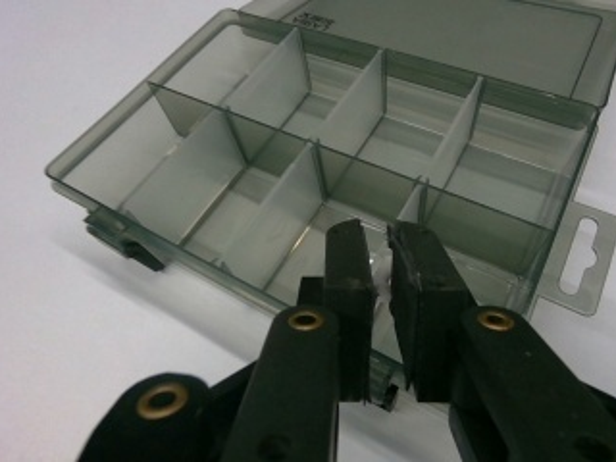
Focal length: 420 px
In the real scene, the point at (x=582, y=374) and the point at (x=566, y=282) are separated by 4.2 cm, point to point.
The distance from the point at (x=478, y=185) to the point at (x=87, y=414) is 19.2 cm.
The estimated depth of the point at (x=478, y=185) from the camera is 19.3 cm.
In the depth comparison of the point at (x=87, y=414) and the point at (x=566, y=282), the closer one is the point at (x=566, y=282).
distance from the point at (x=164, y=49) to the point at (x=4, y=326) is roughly 19.7 cm
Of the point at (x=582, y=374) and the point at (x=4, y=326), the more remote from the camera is the point at (x=4, y=326).
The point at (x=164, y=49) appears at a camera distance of 29.5 cm.
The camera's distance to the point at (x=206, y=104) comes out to 19.3 cm.
